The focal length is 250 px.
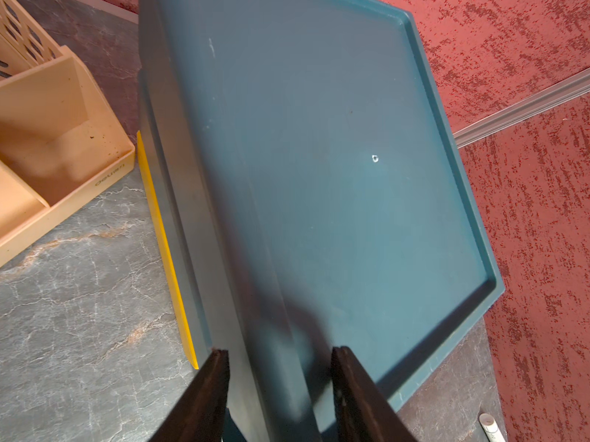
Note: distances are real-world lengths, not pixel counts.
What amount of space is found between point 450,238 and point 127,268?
290 millimetres

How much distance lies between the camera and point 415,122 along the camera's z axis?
0.176 m

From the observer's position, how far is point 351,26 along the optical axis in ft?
0.516

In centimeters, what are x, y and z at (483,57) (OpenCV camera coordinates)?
(33.8, -27.6, 46.7)

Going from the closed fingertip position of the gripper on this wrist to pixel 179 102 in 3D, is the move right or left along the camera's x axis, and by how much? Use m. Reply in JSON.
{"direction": "left", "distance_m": 0.040}

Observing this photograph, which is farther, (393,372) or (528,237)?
(528,237)

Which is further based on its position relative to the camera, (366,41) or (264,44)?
(366,41)

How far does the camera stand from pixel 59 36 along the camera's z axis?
25.3 cm

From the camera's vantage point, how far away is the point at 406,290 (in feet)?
0.445

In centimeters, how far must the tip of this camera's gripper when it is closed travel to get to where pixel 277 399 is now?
1.6

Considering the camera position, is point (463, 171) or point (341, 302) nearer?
point (341, 302)

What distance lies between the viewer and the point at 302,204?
0.110 metres

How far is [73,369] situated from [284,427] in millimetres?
246

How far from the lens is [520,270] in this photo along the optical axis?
0.619 m

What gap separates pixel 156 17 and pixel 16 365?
0.908 ft

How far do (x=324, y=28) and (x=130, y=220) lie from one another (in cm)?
24.8

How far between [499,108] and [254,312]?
0.800 meters

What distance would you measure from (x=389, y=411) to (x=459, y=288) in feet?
0.410

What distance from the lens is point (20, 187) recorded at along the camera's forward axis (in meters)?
0.191

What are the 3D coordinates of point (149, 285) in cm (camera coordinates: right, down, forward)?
(-15.6, 6.4, 25.6)

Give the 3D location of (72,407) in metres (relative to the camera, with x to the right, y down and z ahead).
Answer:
(-0.196, 0.155, 0.207)

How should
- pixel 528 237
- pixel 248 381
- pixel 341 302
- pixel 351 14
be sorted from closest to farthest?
pixel 248 381, pixel 341 302, pixel 351 14, pixel 528 237

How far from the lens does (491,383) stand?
1.900ft

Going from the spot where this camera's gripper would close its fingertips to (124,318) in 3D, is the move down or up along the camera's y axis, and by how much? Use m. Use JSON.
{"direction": "down", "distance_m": 0.042}

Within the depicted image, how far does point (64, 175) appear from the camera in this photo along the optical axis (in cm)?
22.7

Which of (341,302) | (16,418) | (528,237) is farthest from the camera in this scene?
(528,237)

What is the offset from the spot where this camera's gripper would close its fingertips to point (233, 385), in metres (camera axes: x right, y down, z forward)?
(-0.020, 0.014, 0.007)
